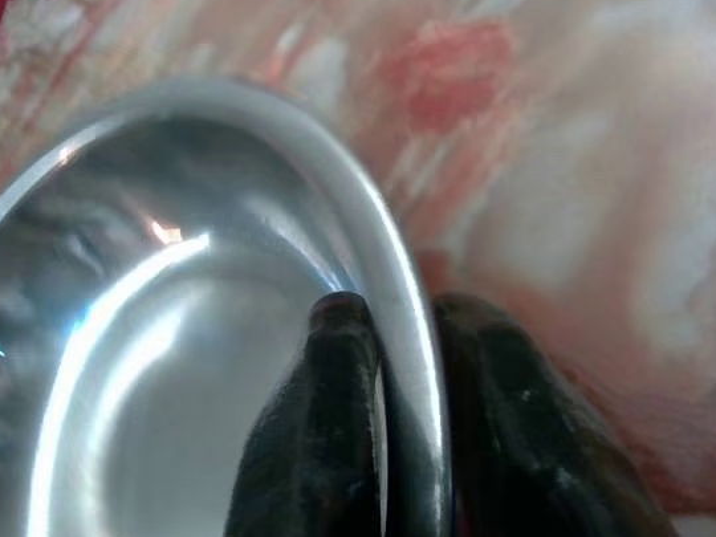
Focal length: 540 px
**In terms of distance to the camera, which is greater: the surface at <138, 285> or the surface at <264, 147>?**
the surface at <138, 285>

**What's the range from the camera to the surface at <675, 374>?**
9 centimetres

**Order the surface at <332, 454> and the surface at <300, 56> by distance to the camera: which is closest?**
the surface at <332, 454>

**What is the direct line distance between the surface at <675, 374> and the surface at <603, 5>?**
9 centimetres

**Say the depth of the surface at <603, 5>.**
13 centimetres

